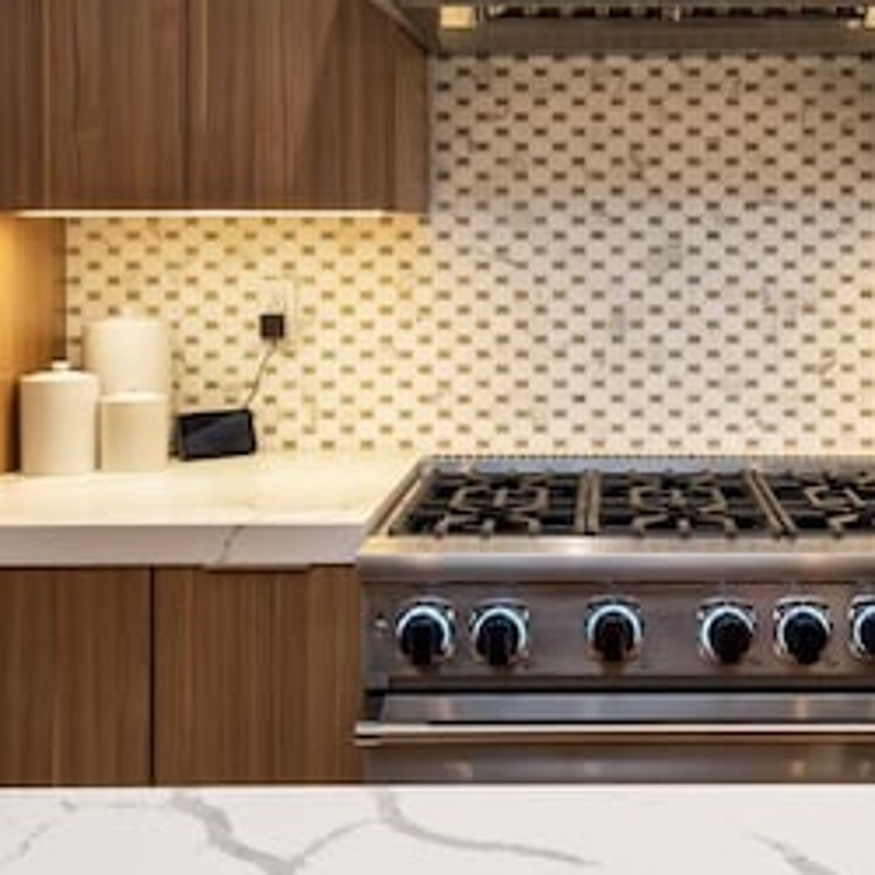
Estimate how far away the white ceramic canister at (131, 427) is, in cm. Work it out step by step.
Edge pixels: (135, 392), (135, 472)
Real span ≈ 13.5 cm
Span in pixels = 472 - 392 = 80 px
Focal length ≈ 1570 px
Distance from the camera = focal length × real span / span in pixels = 1570 × 13.5 / 80 = 264.9 cm
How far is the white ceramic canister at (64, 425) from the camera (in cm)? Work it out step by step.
Edge pixels: (58, 361), (58, 476)
Real span ≈ 19.1 cm
Span in pixels = 476 - 361 = 115 px
Distance from the camera = focal length × real span / span in pixels = 1570 × 19.1 / 115 = 260.8 cm
